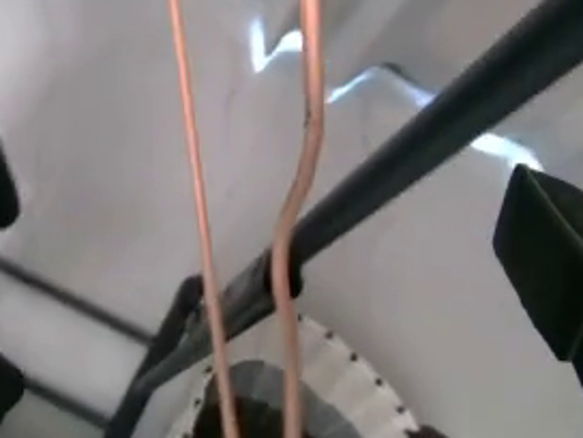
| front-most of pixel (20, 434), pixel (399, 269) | Pixel (20, 434). |
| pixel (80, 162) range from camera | 1.15 metres. |
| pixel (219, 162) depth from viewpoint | 1.23 metres. |
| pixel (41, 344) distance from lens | 1.04 metres. |
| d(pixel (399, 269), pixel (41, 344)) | 0.63 metres. |
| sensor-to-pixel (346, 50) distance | 1.28 metres. |
